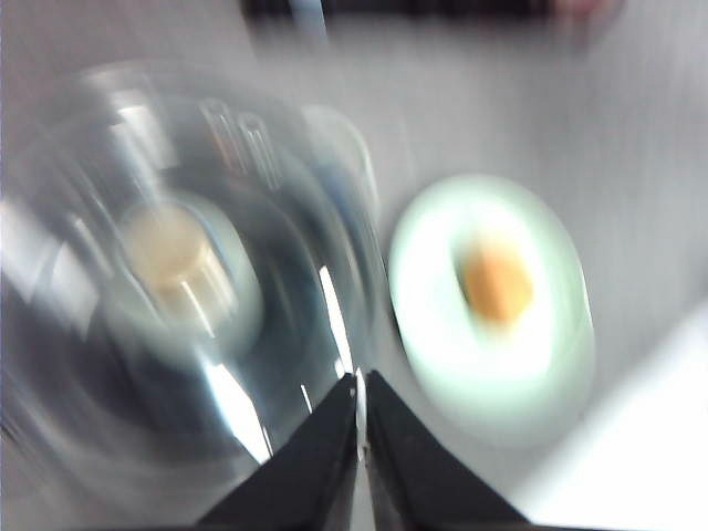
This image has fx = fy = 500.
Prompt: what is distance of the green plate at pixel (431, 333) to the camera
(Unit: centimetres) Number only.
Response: 48.7

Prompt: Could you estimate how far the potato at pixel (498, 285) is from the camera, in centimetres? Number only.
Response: 47.1

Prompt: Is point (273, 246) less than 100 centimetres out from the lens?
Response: yes

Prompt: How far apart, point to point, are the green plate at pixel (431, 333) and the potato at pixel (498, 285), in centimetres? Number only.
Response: 7.8

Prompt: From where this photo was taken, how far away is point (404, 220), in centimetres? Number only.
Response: 52.2

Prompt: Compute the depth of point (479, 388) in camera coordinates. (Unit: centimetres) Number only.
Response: 48.3

